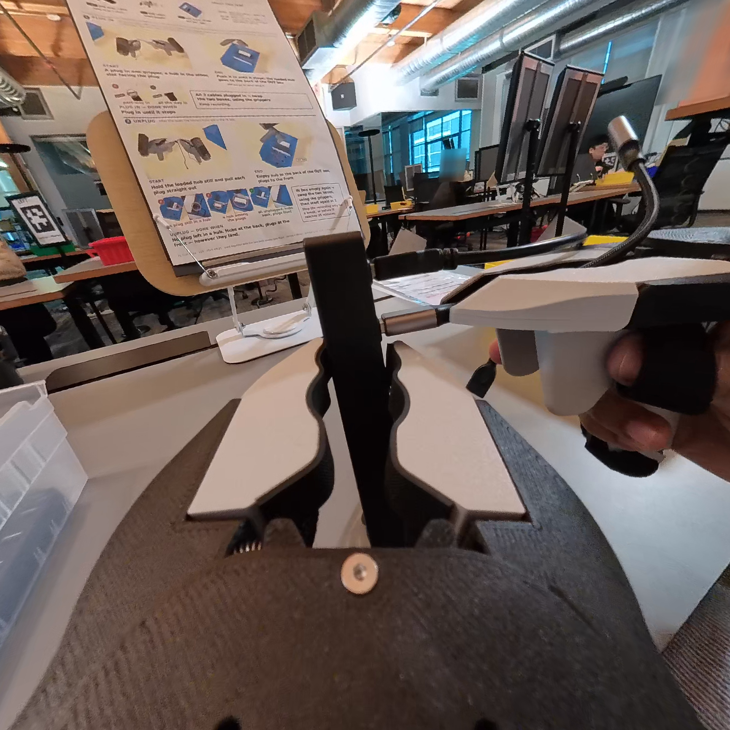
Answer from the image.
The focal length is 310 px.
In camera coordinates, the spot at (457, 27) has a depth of 4.71 m.
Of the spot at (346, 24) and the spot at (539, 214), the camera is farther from the spot at (346, 24).
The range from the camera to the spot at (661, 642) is 0.15 m.
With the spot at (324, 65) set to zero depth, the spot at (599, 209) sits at -1.22 m.
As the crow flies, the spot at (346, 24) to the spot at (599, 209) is 3.52 m.
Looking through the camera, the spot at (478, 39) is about 4.75 m away.
